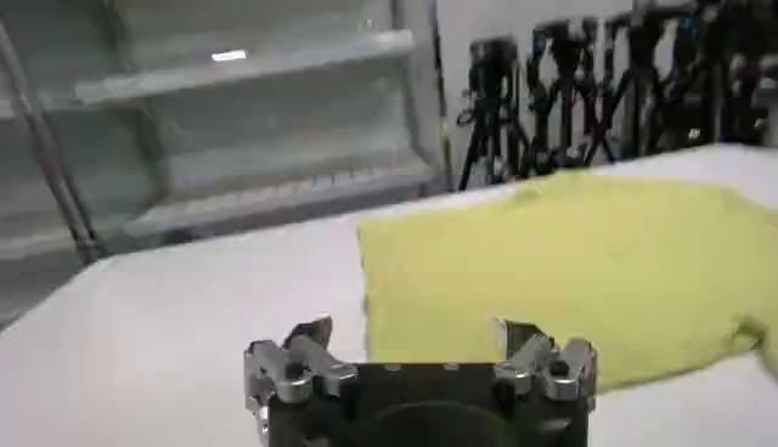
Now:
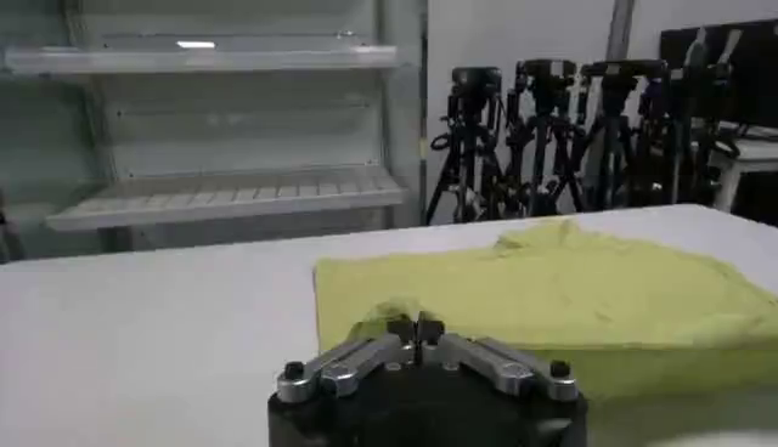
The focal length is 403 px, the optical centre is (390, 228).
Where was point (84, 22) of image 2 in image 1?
[133, 51]
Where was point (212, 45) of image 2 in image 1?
[243, 54]
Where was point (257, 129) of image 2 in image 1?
[291, 126]
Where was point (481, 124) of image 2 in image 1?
[502, 94]
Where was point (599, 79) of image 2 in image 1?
[624, 31]
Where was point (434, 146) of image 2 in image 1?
[459, 122]
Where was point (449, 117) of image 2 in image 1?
[471, 91]
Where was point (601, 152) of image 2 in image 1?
[632, 106]
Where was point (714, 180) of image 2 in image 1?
[760, 120]
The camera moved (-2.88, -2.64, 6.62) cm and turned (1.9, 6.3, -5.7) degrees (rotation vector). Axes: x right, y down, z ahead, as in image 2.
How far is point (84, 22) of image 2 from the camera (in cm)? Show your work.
Same point in image 1: (133, 51)
Lens distortion: small
Corrected for the turn = (133, 51) rotated by (-1.9, -6.3, 5.7) degrees = (91, 25)
Disparity in x = 91 - 84 = 7 px, too small to triangulate
Depth by eye: about 118.1 cm
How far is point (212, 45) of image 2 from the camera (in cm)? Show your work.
Same point in image 1: (243, 54)
Lens distortion: small
Corrected for the turn = (243, 54) rotated by (-1.9, -6.3, 5.7) degrees = (212, 46)
Disparity in y = 46 - 45 = 1 px, too small to triangulate
Depth by eye: about 127.4 cm
